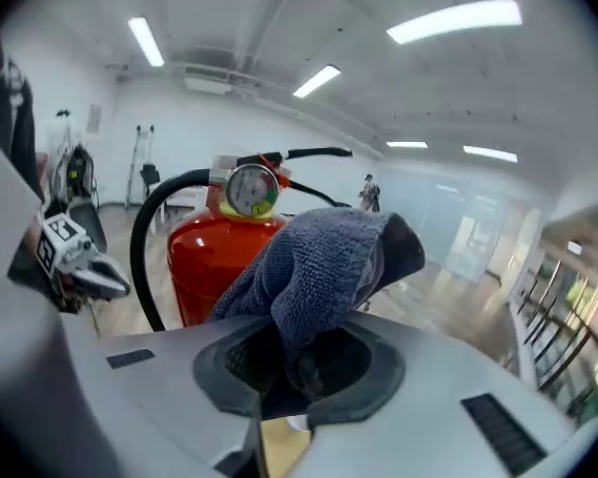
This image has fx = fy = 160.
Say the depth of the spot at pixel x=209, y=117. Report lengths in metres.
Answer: 2.855 m.
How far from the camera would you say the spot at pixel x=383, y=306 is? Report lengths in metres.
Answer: 1.819 m.
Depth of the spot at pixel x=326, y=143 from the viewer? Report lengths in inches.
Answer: 165.8 in.
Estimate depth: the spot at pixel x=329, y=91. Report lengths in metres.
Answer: 3.089 m.
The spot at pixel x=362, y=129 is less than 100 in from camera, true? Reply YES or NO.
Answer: NO.
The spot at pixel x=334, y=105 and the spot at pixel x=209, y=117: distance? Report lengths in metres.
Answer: 3.302 m.
